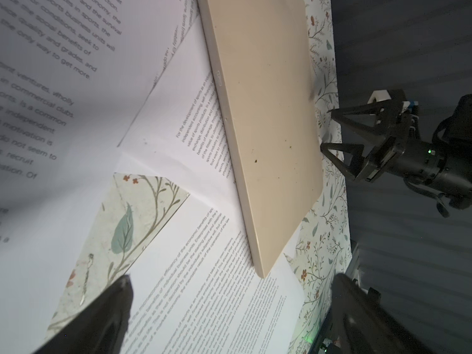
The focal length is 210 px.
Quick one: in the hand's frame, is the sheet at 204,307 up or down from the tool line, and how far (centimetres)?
down 11.8cm
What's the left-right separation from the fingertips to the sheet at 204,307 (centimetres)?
left 2.4cm
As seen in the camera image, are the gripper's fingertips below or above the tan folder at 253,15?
below
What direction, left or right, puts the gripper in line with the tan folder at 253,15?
right
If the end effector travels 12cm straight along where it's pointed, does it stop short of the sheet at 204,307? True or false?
false
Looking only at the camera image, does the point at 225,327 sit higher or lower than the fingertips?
lower
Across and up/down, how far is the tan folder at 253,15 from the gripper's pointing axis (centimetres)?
right 2.9cm, up 12.0cm
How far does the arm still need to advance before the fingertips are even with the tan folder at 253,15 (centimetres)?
about 22.9cm
